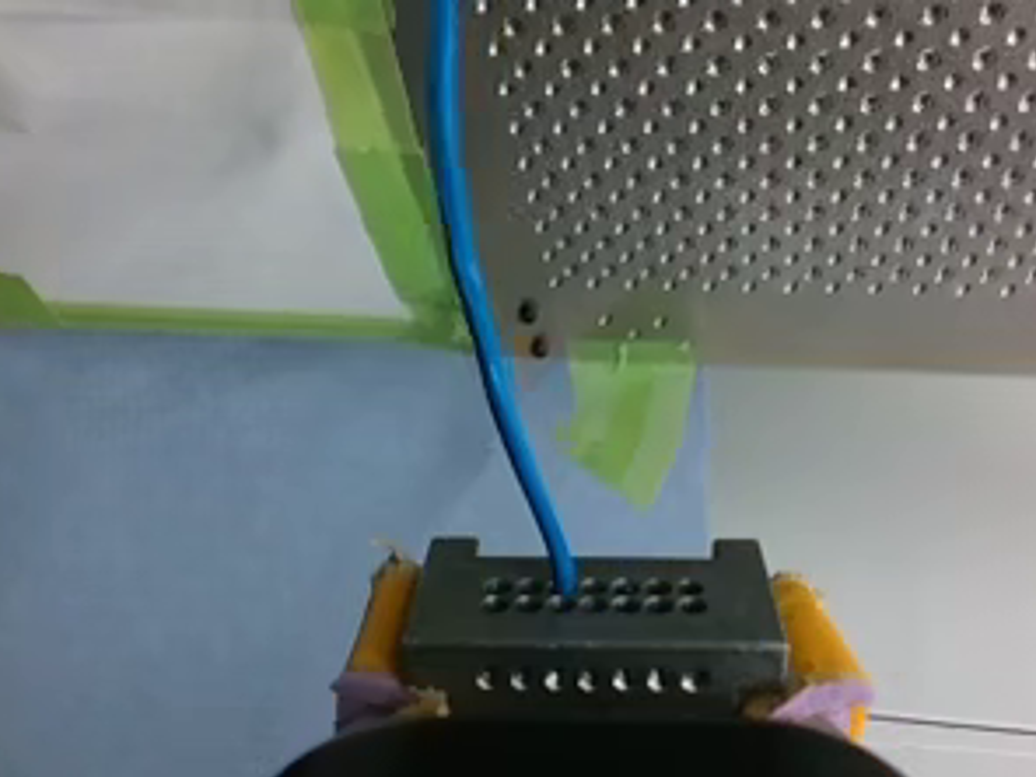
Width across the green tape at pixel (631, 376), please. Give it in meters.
0.068 m
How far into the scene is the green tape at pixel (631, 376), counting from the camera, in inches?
23.8 in
